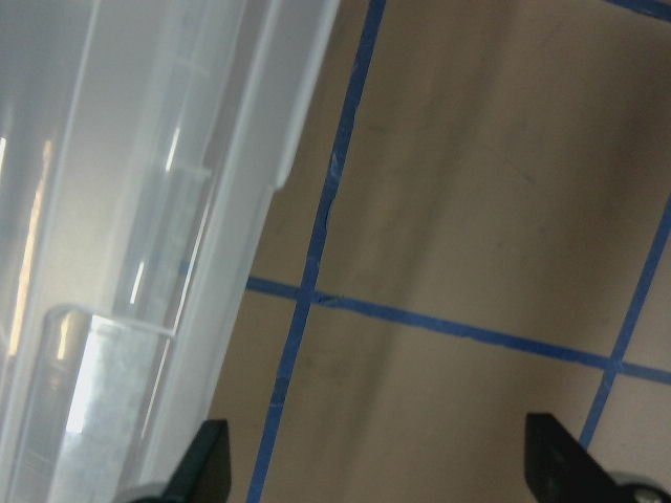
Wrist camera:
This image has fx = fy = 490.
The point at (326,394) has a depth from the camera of 0.353 m.
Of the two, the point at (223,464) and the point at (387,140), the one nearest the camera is the point at (223,464).
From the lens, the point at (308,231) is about 0.328 m away.
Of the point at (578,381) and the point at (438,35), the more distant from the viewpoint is the point at (578,381).
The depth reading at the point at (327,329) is 0.343 m.
